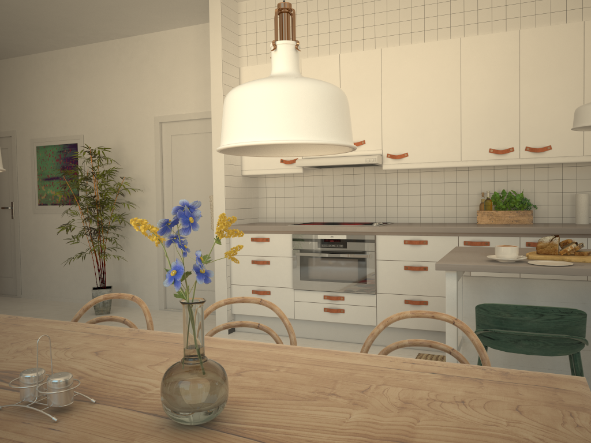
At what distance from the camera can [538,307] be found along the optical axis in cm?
181

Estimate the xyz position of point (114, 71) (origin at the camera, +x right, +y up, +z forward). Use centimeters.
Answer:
(-196, 158, 553)

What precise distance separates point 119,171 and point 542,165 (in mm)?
4144

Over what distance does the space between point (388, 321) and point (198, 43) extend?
14.3 feet

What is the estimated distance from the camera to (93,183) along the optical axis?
5165 mm

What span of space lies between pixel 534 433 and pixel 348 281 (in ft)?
10.3

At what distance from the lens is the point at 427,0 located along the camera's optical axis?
153 inches

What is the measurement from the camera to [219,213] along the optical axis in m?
4.37

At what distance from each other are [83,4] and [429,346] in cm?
445

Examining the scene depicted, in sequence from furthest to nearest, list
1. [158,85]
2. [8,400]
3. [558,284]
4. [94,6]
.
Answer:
[158,85] → [94,6] → [558,284] → [8,400]

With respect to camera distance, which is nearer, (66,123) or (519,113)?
(519,113)

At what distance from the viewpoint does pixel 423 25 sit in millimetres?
3908

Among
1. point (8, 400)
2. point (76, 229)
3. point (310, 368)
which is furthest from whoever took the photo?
point (76, 229)

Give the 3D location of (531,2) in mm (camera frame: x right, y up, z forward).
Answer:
(1667, 1523, 3610)

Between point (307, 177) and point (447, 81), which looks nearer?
point (447, 81)

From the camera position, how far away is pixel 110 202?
5.46 metres

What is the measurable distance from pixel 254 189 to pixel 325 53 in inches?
54.6

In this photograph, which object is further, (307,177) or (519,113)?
(307,177)

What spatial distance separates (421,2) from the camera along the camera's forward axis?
154 inches

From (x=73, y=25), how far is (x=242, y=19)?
181 centimetres

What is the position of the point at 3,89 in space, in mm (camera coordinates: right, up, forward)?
(-3546, 1557, 6221)

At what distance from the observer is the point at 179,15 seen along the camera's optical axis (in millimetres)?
4838

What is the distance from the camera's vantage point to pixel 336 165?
161 inches
